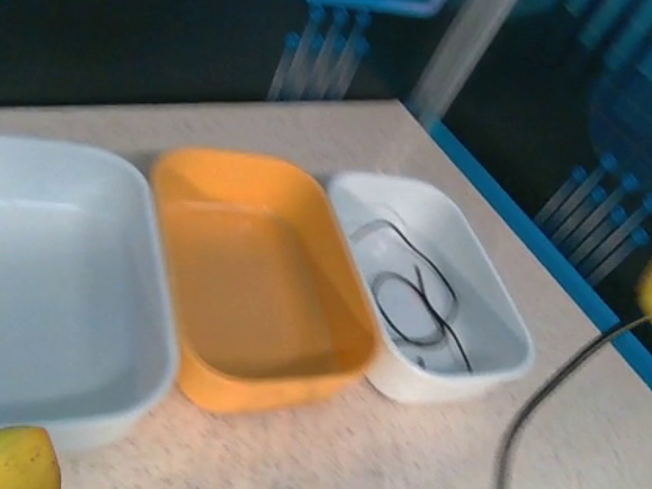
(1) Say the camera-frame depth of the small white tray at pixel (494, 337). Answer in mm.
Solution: 588 mm
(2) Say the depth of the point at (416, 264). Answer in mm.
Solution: 661 mm
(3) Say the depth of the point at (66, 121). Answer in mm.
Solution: 608 mm
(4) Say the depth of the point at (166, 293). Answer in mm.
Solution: 433 mm
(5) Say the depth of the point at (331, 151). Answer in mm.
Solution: 758 mm
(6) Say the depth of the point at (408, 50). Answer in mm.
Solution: 852 mm
